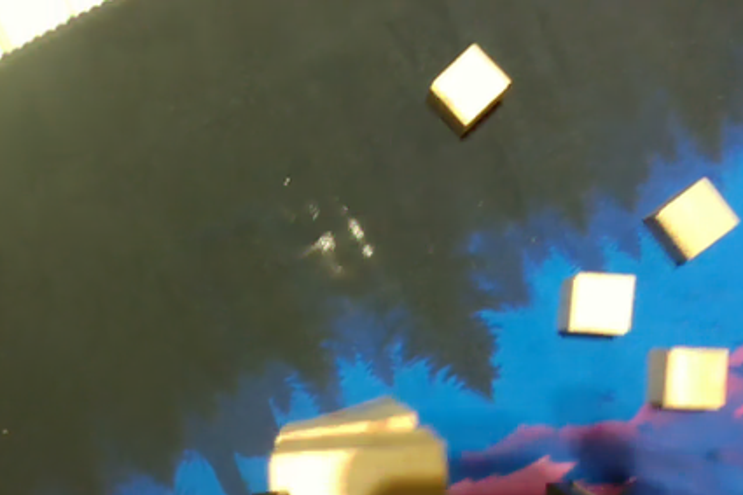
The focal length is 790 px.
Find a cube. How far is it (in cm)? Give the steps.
Pixel: (472, 81)
Edges: (448, 107), (495, 63)
Size in the image = √((495 - 448)² + (107 - 63)²) = 64 px
Actual size ≈ 3.4 cm
Depth = focal length × actual size / size in the image = 790 × 3.4 / 64 = 42.0 cm
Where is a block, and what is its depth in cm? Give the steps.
Pixel: (598, 294)
Edges: (597, 273), (597, 334)
Size in the image = 334 - 273 = 61 px
Actual size ≈ 3.3 cm
Depth = focal length × actual size / size in the image = 790 × 3.3 / 61 = 42.7 cm
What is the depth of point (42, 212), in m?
0.483
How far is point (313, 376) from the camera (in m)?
0.468
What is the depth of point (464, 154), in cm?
46.2
